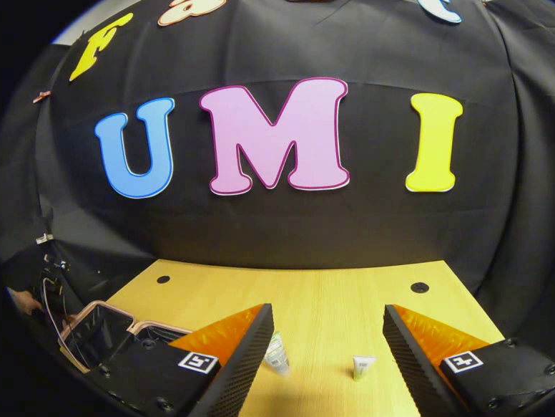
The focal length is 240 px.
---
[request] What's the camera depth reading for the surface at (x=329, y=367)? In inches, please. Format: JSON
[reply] {"answer_in": 14}
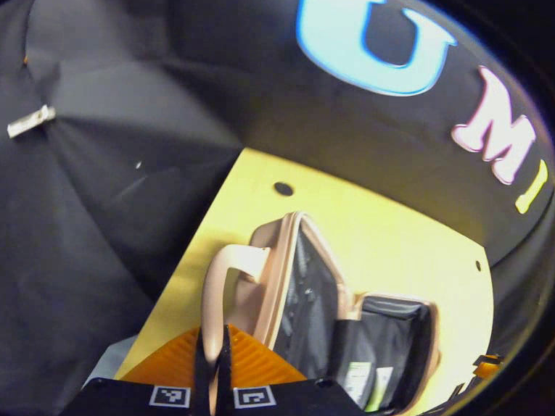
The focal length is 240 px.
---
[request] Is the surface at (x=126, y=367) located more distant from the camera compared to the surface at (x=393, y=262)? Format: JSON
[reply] {"answer": false}
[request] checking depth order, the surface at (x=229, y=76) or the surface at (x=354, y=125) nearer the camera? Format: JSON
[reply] {"answer": "surface at (x=229, y=76)"}
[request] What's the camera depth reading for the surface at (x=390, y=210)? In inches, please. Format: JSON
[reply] {"answer_in": 25}
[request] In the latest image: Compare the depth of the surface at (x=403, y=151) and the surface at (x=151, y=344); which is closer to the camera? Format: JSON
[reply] {"answer": "surface at (x=151, y=344)"}
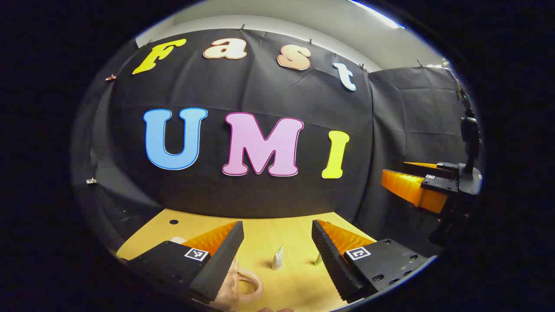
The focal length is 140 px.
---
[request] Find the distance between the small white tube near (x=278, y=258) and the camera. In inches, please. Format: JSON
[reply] {"answer_in": 13}
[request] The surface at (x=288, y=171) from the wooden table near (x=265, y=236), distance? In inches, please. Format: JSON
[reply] {"answer_in": 15}
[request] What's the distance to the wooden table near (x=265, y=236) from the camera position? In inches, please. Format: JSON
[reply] {"answer_in": 22}
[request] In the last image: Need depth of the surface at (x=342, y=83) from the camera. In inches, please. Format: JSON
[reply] {"answer_in": 28}
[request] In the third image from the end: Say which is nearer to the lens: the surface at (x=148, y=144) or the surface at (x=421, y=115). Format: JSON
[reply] {"answer": "surface at (x=421, y=115)"}
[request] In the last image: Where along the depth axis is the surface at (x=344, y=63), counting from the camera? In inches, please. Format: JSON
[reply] {"answer_in": 28}
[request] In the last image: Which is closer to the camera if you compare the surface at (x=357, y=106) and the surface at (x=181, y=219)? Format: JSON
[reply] {"answer": "surface at (x=181, y=219)"}
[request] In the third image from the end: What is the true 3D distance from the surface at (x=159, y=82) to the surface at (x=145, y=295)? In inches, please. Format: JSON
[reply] {"answer_in": 31}
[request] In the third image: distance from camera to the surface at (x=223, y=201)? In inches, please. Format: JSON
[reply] {"answer_in": 26}
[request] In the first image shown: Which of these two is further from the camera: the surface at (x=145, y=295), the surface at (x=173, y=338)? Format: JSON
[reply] {"answer": "surface at (x=145, y=295)"}
